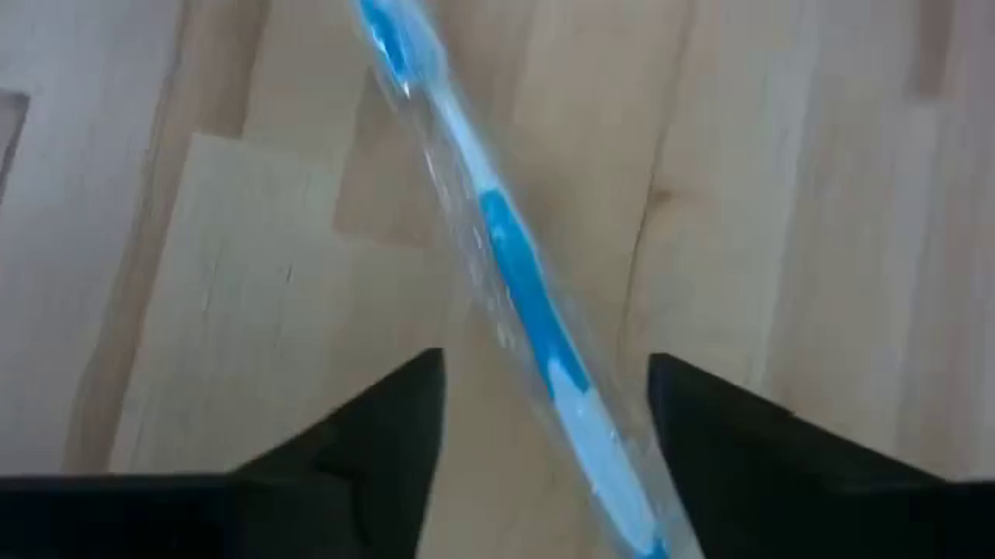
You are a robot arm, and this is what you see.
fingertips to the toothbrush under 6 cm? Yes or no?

no

